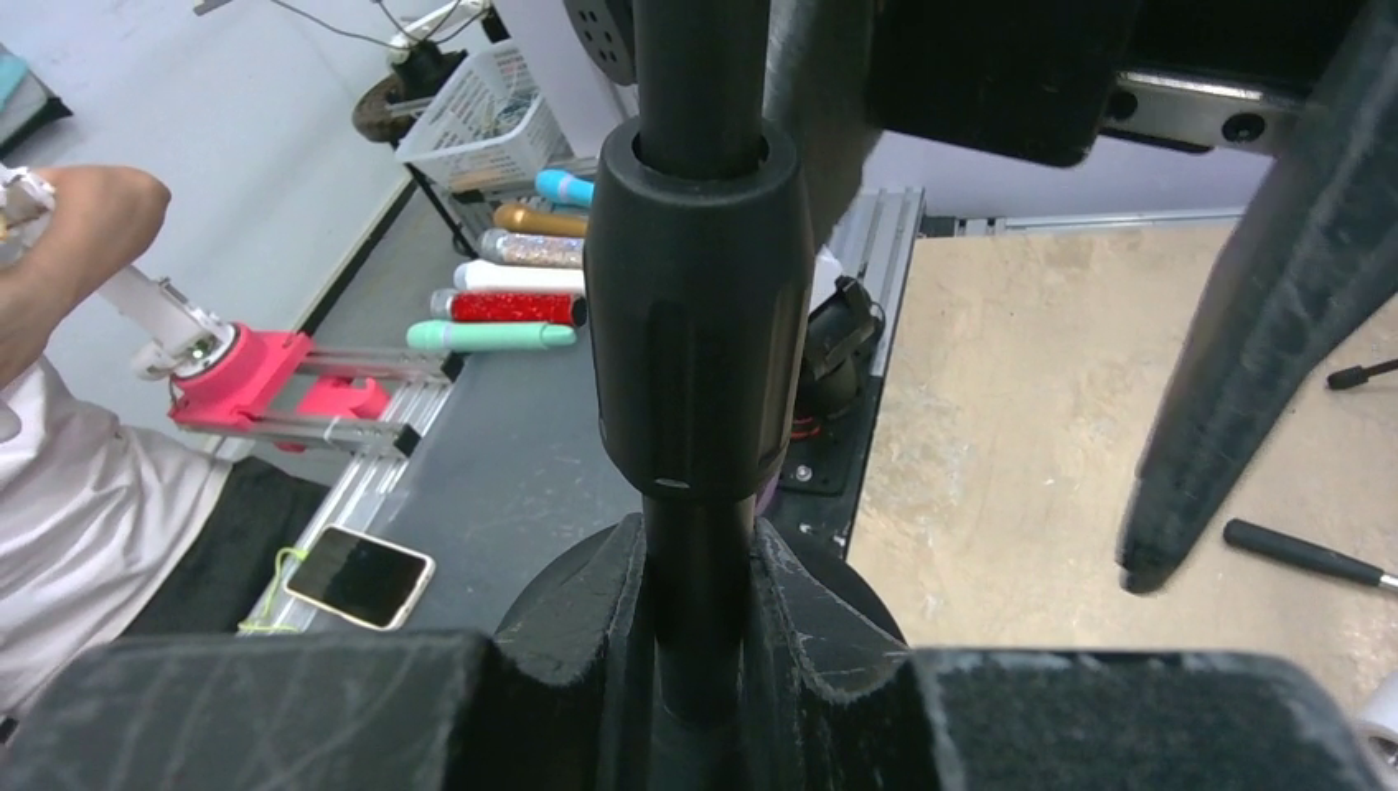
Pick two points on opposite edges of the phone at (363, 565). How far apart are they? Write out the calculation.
Real size ≈ 8.0 cm
Edge pixels: (342, 616), (376, 538)
Apparent size = sqrt((376 - 342)^2 + (616 - 538)^2) = 85 px
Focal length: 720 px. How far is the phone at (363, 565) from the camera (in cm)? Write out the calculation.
Distance = focal length * real size / apparent size = 720 * 8.0 / 85 = 67.8 cm
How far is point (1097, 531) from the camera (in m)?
0.520
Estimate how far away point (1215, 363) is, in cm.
8.0
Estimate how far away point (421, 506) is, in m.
0.754
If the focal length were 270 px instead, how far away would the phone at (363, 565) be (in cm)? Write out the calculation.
Distance = focal length * real size / apparent size = 270 * 8.0 / 85 = 25.4 cm
